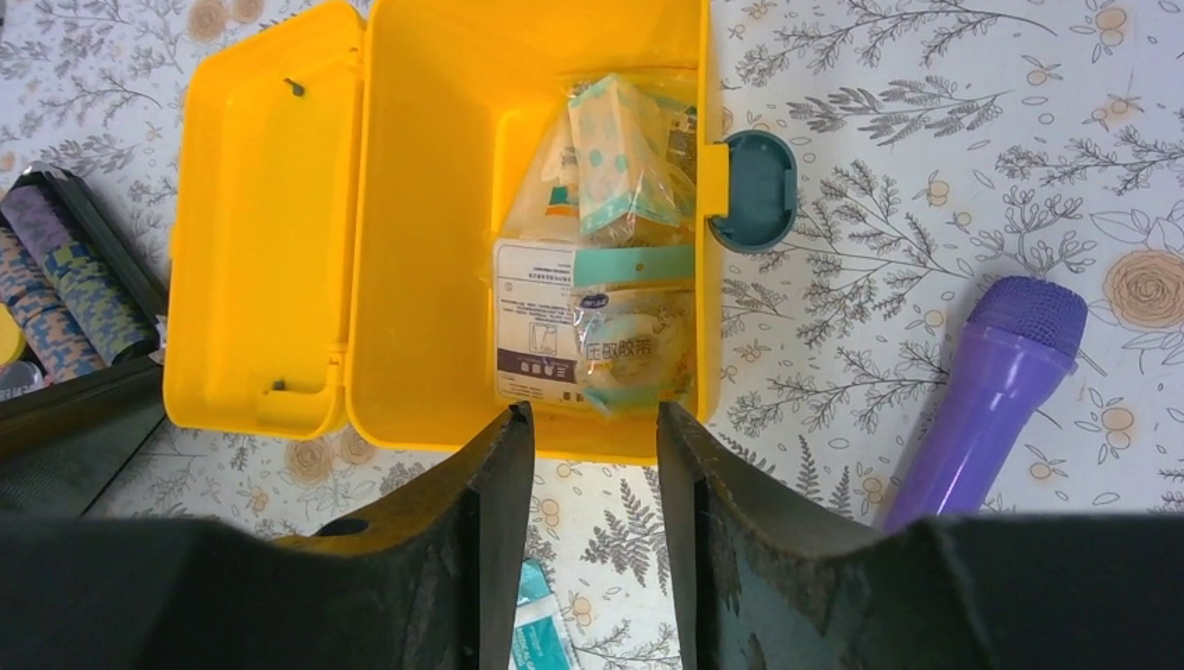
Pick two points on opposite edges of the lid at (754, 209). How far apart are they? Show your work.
Physical span: about 4.9 cm
Edges: (746, 251), (770, 132)
Span in pixels = sqrt((770 - 746)^2 + (251 - 132)^2) = 121 px
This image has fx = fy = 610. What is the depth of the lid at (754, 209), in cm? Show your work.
Distance = focal length * physical span / span in pixels = 610 * 4.9 / 121 = 24.7 cm
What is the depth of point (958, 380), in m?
0.286
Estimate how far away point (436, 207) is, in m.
0.329
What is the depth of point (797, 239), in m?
0.338
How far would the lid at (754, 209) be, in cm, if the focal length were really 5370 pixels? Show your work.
Distance = focal length * physical span / span in pixels = 5370 * 4.9 / 121 = 217.5 cm
